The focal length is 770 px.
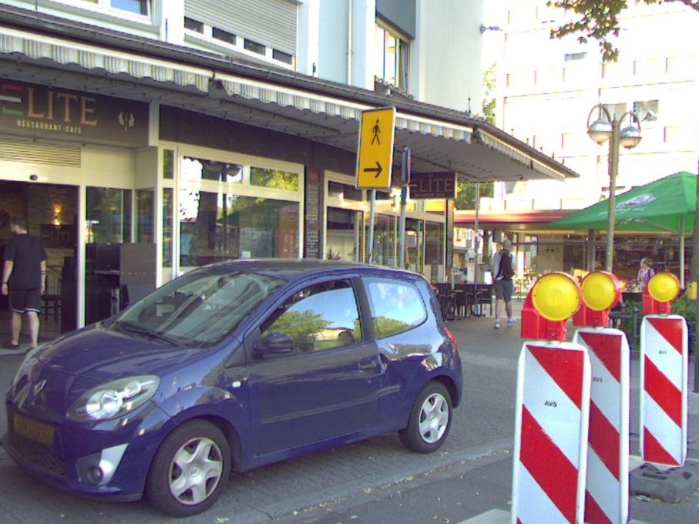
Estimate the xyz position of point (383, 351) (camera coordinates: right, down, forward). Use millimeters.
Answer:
(241, 644, 5713)

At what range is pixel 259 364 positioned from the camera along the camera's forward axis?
4847 millimetres

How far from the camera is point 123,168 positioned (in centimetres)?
1132

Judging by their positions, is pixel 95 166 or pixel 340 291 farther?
pixel 95 166

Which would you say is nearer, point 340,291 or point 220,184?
point 340,291

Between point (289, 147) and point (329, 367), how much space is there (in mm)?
8724

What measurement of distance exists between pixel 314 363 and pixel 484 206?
29.7 meters

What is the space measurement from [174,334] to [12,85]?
19.8ft

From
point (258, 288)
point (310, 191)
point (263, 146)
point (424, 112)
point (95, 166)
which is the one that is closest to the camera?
point (258, 288)

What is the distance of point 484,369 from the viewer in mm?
10194

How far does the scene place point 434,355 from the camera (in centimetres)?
611

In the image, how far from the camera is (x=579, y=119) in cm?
3456

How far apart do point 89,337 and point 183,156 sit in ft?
21.9

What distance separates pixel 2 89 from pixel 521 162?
42.9 feet

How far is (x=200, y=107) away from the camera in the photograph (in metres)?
11.5

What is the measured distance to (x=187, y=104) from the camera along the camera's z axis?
11.3 metres

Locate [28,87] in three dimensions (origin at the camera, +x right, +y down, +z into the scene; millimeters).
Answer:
(-4104, -2141, 9467)

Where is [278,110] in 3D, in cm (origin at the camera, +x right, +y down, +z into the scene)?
(-110, -223, 1168)

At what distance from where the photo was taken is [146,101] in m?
10.7

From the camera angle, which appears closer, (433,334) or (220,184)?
(433,334)

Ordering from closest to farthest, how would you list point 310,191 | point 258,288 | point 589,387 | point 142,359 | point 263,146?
point 142,359
point 258,288
point 589,387
point 263,146
point 310,191

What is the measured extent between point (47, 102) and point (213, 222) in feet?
34.2

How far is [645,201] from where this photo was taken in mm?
15668
